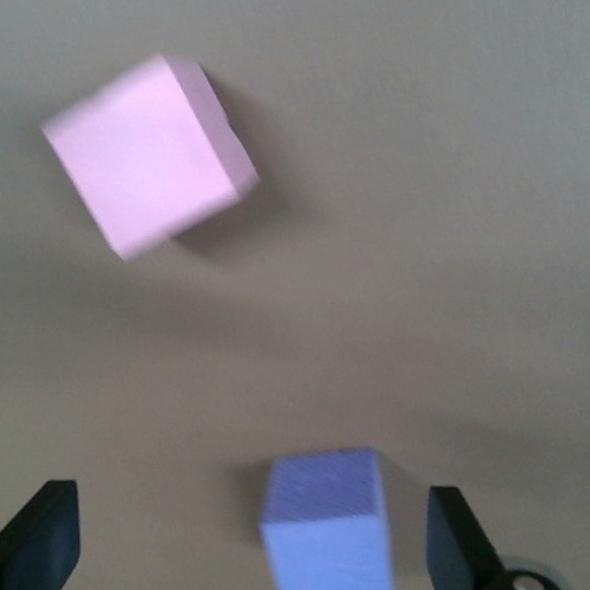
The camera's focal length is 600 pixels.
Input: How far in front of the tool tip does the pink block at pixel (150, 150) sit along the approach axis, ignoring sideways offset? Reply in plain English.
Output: The fingertips would draw even with the pink block at pixel (150, 150) after a forward move of 8.9 cm.
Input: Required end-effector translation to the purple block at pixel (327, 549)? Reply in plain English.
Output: I can touch the purple block at pixel (327, 549) with my fingertips by moving 2.8 cm right, 7.5 cm down and 12.1 cm forward.
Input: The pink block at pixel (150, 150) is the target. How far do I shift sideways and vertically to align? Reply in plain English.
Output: Before approaching the pink block at pixel (150, 150), the arm must first move 4.7 cm left and 11.3 cm up.
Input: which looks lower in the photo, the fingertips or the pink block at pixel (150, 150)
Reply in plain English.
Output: In the photo, the fingertips appear lower than the pink block at pixel (150, 150).
